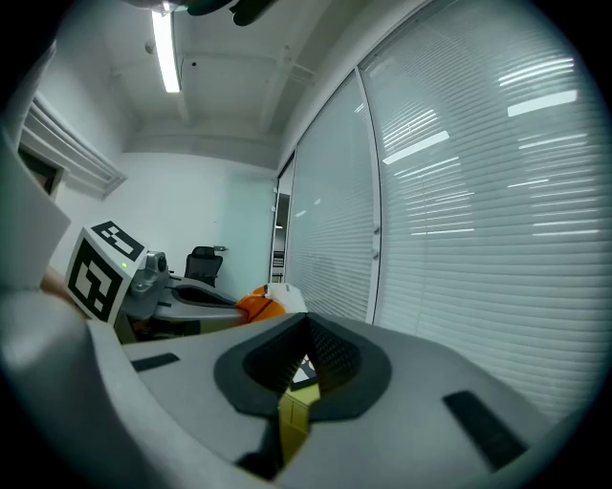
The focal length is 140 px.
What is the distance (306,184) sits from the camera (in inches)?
43.54

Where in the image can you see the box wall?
[293,420]

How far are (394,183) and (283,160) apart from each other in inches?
70.75

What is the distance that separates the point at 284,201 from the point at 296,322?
8.007 feet

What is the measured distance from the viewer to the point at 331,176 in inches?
31.85

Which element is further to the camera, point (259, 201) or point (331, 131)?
point (259, 201)

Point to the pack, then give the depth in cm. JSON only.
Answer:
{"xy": [260, 304], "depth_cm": 14.8}

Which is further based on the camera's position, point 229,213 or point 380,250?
point 229,213

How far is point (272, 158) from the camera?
7.115 feet

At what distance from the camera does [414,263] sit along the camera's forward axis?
38.3 centimetres

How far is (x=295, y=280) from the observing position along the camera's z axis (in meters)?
1.15

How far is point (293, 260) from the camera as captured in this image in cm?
122.5

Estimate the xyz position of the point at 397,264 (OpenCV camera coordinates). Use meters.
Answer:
(0.299, 0.070, 0.435)

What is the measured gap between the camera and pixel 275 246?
224.5 centimetres

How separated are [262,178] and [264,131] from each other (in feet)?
3.08

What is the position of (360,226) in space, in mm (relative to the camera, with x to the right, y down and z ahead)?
(222, -69, 590)

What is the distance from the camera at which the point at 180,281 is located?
14.5 cm

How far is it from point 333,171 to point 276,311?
0.83m

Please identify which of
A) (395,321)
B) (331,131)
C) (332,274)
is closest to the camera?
(395,321)
